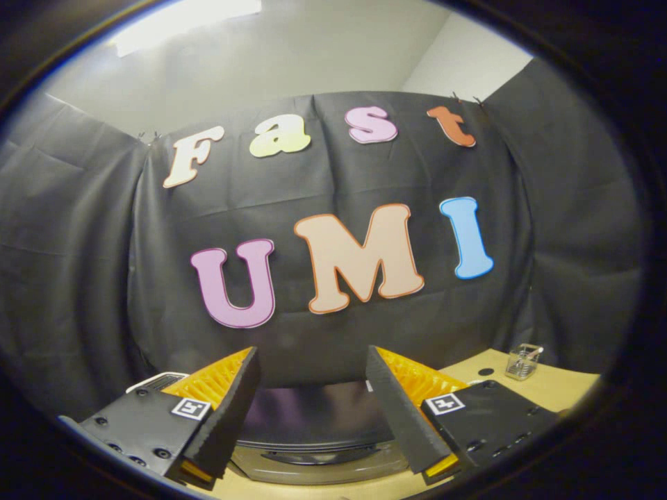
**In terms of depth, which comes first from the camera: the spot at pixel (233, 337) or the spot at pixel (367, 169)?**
the spot at pixel (233, 337)

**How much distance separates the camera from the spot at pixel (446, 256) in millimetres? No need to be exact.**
683 millimeters

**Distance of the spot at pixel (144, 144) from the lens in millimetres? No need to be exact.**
705 millimeters

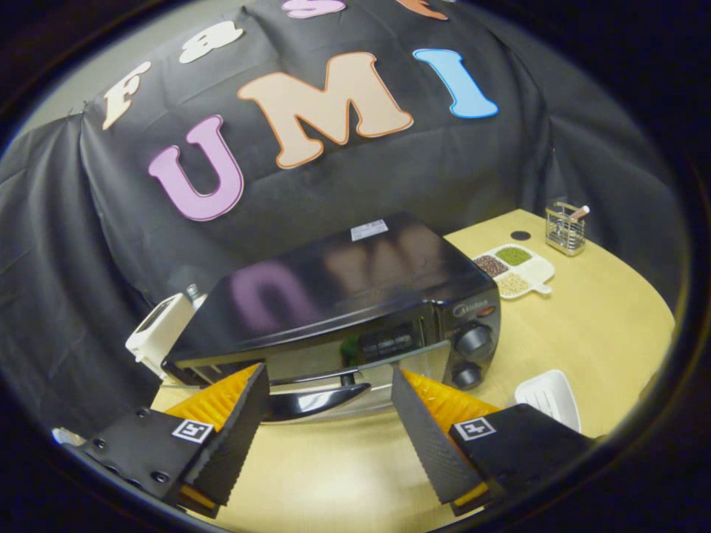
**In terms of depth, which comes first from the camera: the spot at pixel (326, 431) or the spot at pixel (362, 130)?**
the spot at pixel (326, 431)

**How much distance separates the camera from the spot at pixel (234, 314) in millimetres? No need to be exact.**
235 millimeters

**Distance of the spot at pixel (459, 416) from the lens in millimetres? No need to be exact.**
78 millimeters

